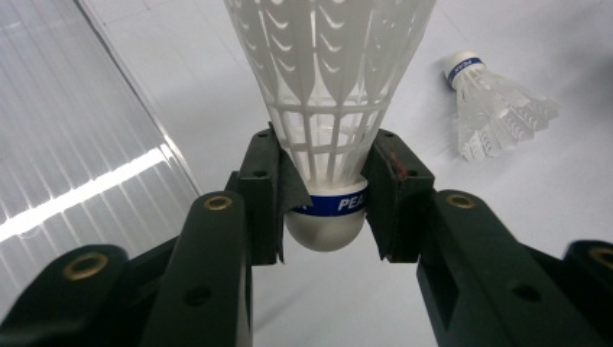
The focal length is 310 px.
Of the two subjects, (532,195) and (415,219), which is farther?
(532,195)

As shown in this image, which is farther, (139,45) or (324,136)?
(139,45)

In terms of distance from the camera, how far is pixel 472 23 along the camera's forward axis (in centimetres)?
27.3

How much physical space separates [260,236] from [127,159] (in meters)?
0.137

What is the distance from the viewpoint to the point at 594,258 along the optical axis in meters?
0.064

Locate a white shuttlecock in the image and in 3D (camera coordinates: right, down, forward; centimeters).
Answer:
(328, 93), at (0.5, -1.8, 7.0)

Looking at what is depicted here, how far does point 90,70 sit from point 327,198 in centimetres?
18.6

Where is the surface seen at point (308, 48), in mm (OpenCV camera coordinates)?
(0, -26, 65)

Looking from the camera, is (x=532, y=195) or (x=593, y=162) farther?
(x=593, y=162)

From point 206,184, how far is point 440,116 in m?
0.177

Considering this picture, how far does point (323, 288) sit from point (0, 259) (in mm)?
168

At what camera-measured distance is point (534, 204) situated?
0.774 ft

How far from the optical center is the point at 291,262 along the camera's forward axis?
7.36 inches

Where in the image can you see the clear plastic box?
(65,145)

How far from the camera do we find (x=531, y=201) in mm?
236

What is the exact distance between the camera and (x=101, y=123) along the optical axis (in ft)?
0.608

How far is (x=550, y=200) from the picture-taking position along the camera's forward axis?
0.788 feet

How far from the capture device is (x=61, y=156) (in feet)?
0.576

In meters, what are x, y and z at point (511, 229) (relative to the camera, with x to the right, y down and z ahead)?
(0.148, 0.040, 0.226)
